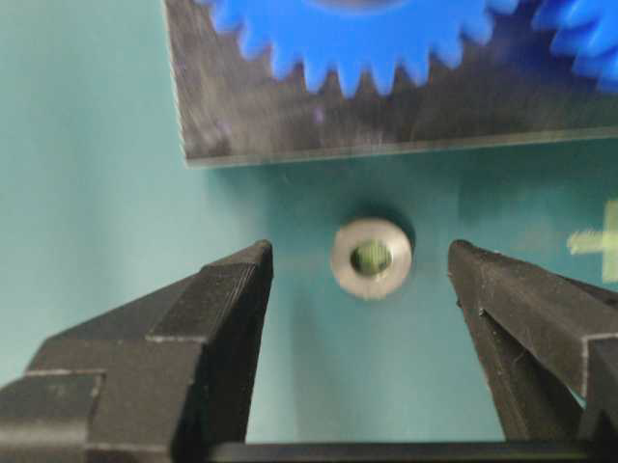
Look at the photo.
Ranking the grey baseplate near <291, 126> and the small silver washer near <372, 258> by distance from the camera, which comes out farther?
the small silver washer
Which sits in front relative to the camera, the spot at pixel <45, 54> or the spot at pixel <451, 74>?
the spot at pixel <451, 74>
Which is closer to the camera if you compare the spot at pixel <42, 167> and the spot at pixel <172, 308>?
the spot at pixel <172, 308>
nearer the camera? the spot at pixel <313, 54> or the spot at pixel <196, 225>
the spot at pixel <313, 54>
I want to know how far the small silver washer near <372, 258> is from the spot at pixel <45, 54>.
~10.6 centimeters
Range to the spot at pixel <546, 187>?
~17.6 centimeters
